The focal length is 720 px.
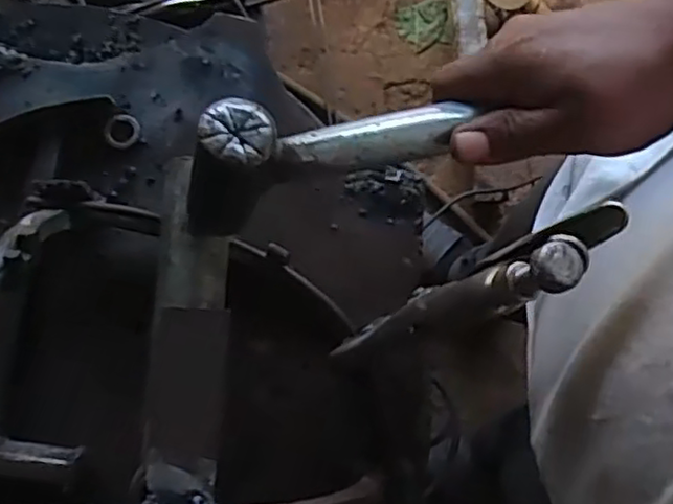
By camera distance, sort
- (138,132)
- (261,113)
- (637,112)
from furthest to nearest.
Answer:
1. (138,132)
2. (637,112)
3. (261,113)

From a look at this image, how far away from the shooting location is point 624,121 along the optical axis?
30.7 centimetres

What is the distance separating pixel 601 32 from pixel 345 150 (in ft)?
0.402

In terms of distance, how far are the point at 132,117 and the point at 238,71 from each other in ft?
0.203

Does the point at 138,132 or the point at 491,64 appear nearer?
the point at 491,64

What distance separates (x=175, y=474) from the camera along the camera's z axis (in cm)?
27.5

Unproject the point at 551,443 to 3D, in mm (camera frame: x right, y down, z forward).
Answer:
(88, 79, 298)

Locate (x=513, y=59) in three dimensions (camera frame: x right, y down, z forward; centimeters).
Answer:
(7.9, -8.6, 31.5)

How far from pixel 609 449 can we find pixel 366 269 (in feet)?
0.523

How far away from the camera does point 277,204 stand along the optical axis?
379 millimetres

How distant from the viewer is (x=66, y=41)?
0.405 metres

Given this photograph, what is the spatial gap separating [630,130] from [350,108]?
0.958 m

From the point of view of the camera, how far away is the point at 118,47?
405 millimetres

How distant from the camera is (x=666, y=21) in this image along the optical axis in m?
0.303

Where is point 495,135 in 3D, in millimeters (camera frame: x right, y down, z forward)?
(71, -52, 319)

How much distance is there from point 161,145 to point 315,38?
3.028ft

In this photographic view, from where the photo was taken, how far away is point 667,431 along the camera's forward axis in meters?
0.232

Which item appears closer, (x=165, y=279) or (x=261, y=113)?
(x=261, y=113)

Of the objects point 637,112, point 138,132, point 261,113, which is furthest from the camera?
point 138,132

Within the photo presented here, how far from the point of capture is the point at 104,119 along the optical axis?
385 mm

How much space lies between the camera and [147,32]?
1.331ft

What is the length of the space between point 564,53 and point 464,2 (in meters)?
0.986
